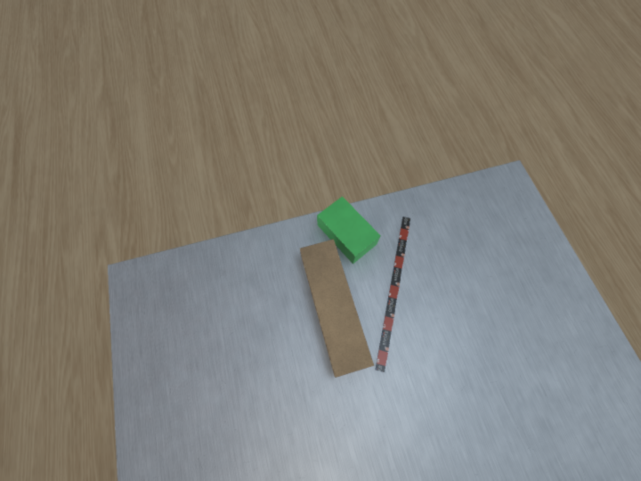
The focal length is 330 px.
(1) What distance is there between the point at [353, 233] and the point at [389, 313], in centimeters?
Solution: 14
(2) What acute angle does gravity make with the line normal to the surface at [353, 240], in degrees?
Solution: 0
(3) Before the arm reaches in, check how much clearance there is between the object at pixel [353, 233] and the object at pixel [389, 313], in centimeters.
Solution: 4
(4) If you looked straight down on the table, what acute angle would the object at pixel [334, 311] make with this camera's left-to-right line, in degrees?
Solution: 74
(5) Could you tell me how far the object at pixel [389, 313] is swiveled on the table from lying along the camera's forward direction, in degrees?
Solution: 15
